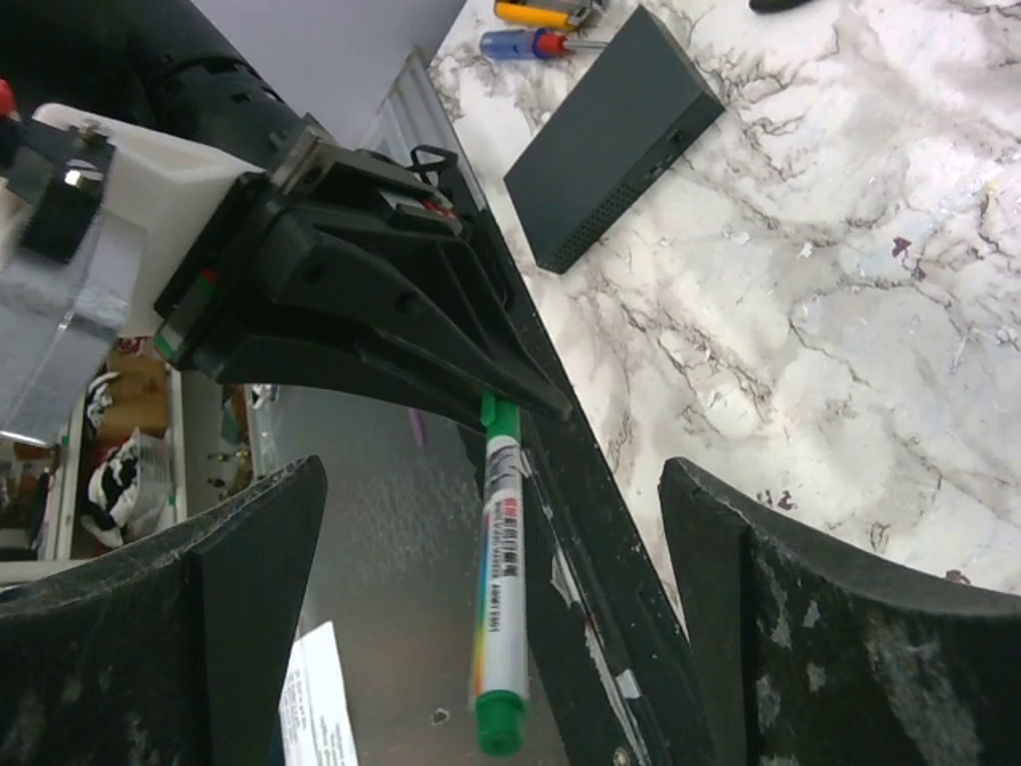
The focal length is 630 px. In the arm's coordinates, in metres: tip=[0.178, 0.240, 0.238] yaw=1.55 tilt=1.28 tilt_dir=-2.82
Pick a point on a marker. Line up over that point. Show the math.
Marker: pixel (501, 637)
Where the gripper would land: (860, 504)
Error right in the picture ≈ 0.010 m (measured parallel to the ground, though from here the point appears left of the landing spot)
Error up in the picture ≈ -0.037 m
Picture right, in the arm's axes = (cos(yaw), sin(yaw)) = (cos(1.55), sin(1.55)) = (0.021, 1.000)
Picture up, in the arm's axes = (-sin(yaw), cos(yaw)) = (-1.000, 0.021)
Move = error right × picture right + error up × picture up = 0.010 × (0.021, 1.000) + (-0.037) × (-1.000, 0.021) = (0.037, 0.009) m
New position = tip + move = (0.178, 0.240) + (0.037, 0.009) = (0.215, 0.249) m
Length of the move = √(0.037² + 0.009²) = 0.038 m
Already lined up (within 0.02 m)? 0.038 ≥ 0.02, so no
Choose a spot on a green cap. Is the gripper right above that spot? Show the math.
Green cap: pixel (498, 709)
Where the gripper would land: (860, 504)
Error right in the picture ≈ 0.017 m (measured parallel to the ground, though from here the point appears left of the landing spot)
Error up in the picture ≈ -0.048 m
Picture right, in the arm's axes = (cos(yaw), sin(yaw)) = (cos(1.55), sin(1.55)) = (0.021, 1.000)
Picture up, in the arm's axes = (-sin(yaw), cos(yaw)) = (-1.000, 0.021)
Move = error right × picture right + error up × picture up = 0.017 × (0.021, 1.000) + (-0.048) × (-1.000, 0.021) = (0.048, 0.016) m
New position = tip + move = (0.178, 0.240) + (0.048, 0.016) = (0.226, 0.256) m
Length of the move = √(0.048² + 0.016²) = 0.051 m
Lined up (within 0.02 m)? 0.051 ≥ 0.02, so no
